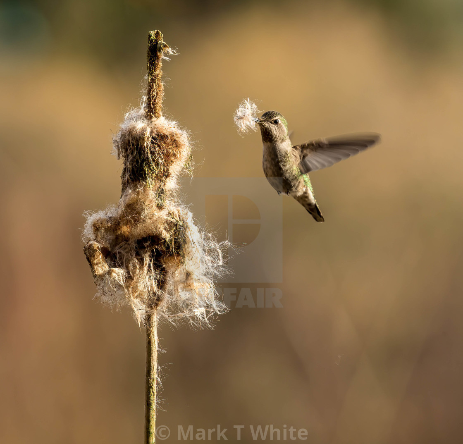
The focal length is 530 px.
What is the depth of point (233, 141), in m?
0.51
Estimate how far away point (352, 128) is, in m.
0.53
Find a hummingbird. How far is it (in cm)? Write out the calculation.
Position in the image: (303, 158)
Edge pixels: (262, 157), (376, 142)
Size in pixels = √((376 - 262)² + (157 - 142)²) = 115 px
Physical size ≈ 8.3 cm
Distance = focal length × physical size / size in pixels = 530 × 8.3 / 115 = 38.3 cm
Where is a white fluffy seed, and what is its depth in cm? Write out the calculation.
Position in the image: (246, 116)
Edge pixels: (244, 133), (248, 97)
Size in pixels = √((248 - 244)² + (133 - 97)²) = 36 px
Physical size ≈ 2.4 cm
Distance = focal length × physical size / size in pixels = 530 × 2.4 / 36 = 35.3 cm
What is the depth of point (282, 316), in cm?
51.7
